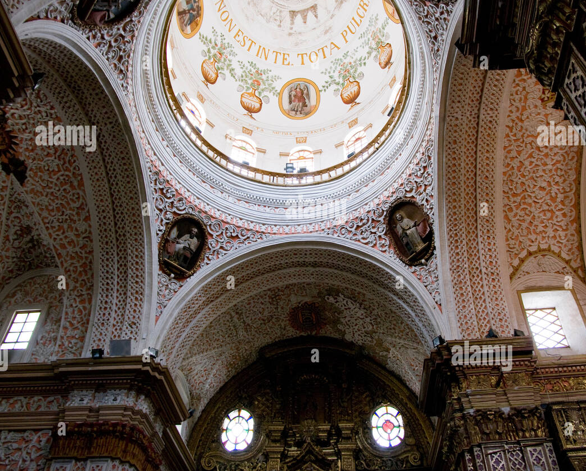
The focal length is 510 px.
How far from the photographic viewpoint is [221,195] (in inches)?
528

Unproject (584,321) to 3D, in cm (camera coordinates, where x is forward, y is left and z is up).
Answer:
(1040, -612, -182)

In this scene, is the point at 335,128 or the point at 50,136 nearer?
the point at 50,136

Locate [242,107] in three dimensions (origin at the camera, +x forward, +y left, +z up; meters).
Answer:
(16.50, 1.63, 4.14)

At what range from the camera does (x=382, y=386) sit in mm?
14270

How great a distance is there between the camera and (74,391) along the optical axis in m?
10.0

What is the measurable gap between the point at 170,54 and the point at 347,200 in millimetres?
6443

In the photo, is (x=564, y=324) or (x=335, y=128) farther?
(x=335, y=128)

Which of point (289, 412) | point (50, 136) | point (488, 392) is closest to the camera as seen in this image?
point (488, 392)

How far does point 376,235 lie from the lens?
12.2 m

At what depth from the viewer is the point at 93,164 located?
11.4m

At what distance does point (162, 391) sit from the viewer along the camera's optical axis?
1047 cm

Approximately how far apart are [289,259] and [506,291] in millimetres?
5205

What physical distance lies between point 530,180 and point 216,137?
29.5ft

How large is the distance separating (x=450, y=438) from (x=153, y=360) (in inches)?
235

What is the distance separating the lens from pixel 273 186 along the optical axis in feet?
46.7

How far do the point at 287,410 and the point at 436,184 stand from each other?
759 cm

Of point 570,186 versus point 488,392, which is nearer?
point 488,392

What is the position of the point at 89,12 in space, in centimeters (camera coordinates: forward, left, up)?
(932, 365, 401)

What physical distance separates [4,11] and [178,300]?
7.54 m

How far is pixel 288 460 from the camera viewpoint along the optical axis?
43.4 feet

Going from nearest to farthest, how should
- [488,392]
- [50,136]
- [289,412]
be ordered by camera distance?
[488,392]
[50,136]
[289,412]

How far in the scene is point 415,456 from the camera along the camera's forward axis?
41.6ft
